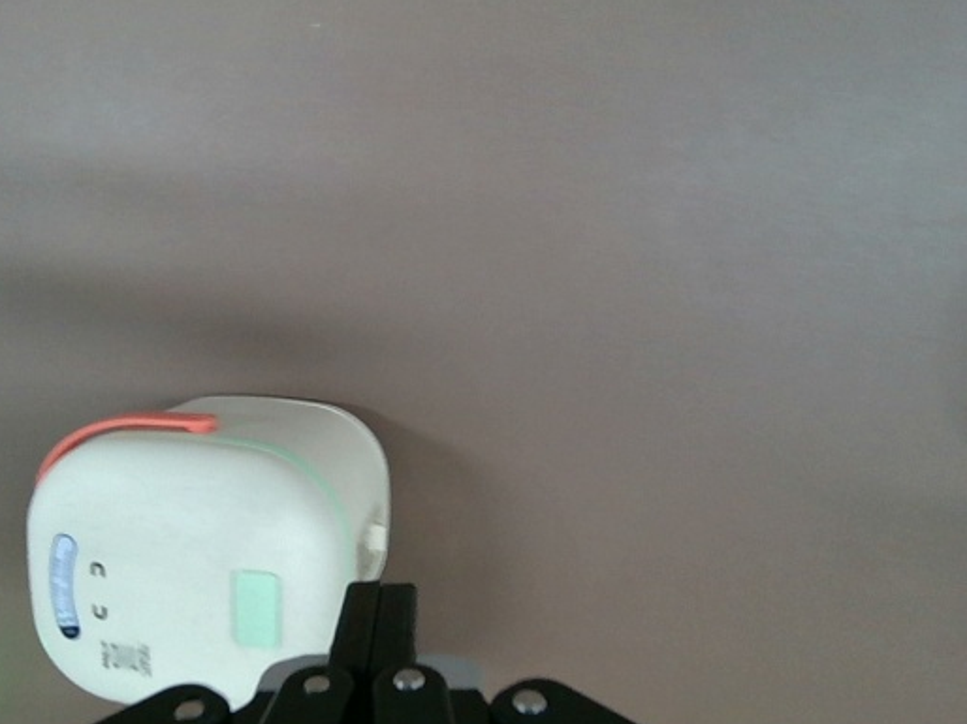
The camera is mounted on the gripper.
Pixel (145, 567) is 7.0 inches above the table.
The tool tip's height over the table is 14.7 inches.
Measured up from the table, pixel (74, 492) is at 6.9 inches.
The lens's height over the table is 20.3 inches.
